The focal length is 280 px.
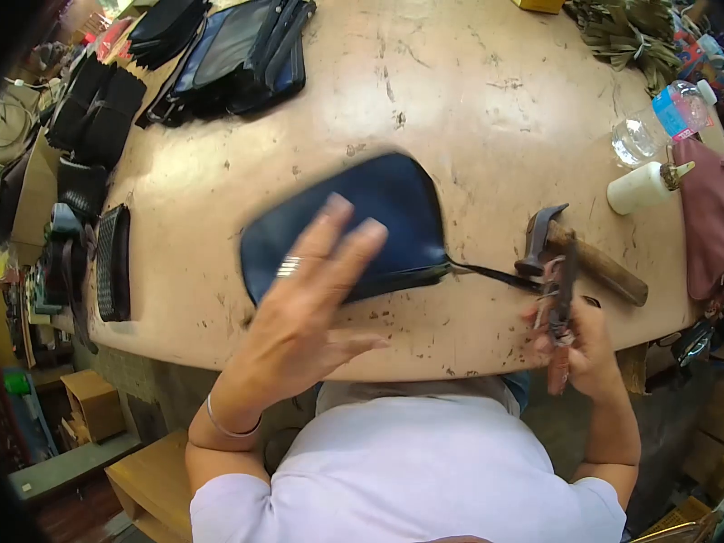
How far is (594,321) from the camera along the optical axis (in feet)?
0.505

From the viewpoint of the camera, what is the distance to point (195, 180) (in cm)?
32.8

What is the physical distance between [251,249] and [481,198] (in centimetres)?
25.5

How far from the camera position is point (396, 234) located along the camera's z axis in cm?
21.7

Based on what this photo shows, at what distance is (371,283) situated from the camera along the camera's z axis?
9.13 inches

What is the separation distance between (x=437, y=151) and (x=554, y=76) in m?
0.241

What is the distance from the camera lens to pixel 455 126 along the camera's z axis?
277mm

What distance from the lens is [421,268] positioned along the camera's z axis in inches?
8.26

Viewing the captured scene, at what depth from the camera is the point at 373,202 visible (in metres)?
0.222

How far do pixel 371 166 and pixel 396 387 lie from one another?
248mm

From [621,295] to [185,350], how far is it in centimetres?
57.6

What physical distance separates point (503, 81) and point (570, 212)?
19.3 centimetres

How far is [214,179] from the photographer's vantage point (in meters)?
0.322

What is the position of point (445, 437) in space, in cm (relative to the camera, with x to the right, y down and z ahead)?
(6.7, 14.0, 19.6)

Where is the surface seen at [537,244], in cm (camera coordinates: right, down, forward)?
(17.6, -2.8, 23.8)

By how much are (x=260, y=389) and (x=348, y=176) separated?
18.2 cm

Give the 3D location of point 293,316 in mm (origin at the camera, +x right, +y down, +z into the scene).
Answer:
(-41, 26, 161)

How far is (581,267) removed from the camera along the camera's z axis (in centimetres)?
23.5
